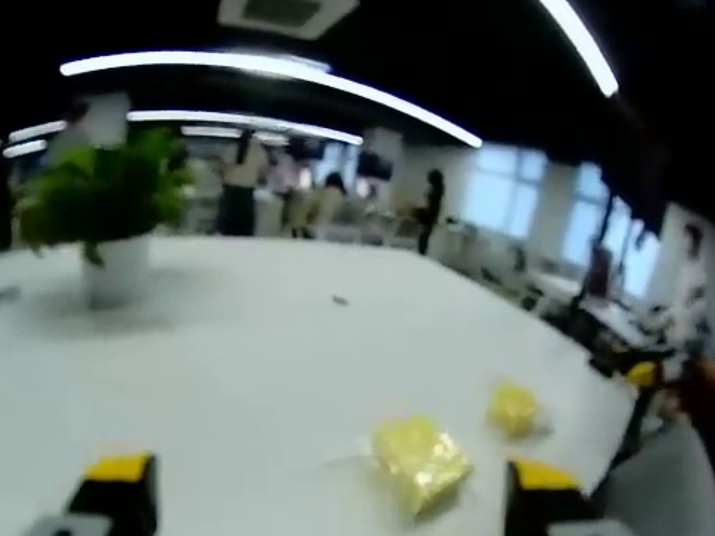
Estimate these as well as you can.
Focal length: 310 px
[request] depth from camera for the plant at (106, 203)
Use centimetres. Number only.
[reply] 36.2
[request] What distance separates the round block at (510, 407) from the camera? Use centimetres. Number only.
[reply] 34.7
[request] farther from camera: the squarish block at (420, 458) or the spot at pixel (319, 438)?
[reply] spot at pixel (319, 438)
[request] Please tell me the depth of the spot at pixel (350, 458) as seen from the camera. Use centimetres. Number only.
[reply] 26.8
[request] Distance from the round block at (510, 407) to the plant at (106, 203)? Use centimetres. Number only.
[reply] 67.0
